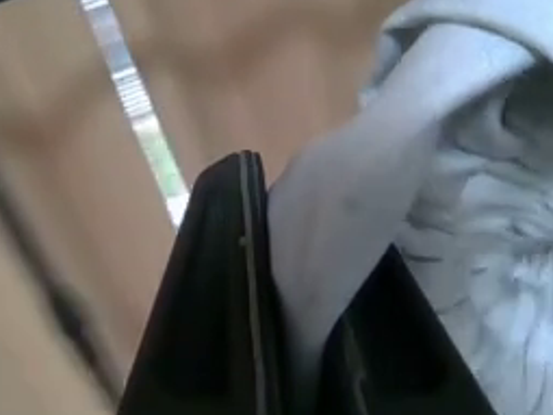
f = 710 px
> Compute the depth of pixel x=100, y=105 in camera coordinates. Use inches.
27.9
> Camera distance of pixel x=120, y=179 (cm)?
76.2
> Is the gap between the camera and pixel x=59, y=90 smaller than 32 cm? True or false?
False.
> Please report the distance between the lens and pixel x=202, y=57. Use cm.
73.0
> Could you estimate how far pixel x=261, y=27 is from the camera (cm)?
72.5
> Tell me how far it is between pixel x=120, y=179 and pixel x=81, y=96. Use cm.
10.4
